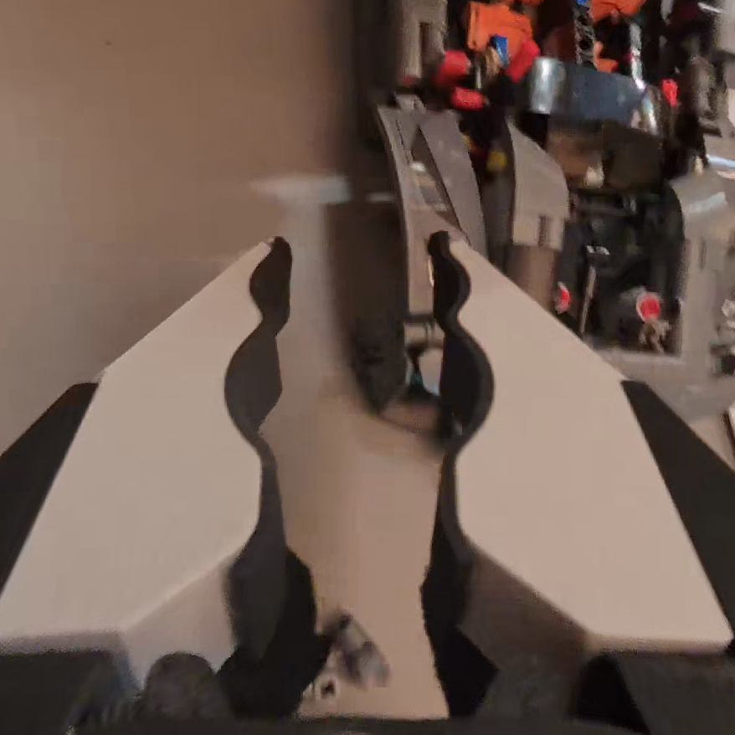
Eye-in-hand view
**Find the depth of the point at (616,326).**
20.2 centimeters

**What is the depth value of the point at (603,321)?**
20.3 centimeters

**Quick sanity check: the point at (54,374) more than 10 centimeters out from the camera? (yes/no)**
yes

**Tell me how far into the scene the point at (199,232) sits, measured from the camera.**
18.4 centimeters

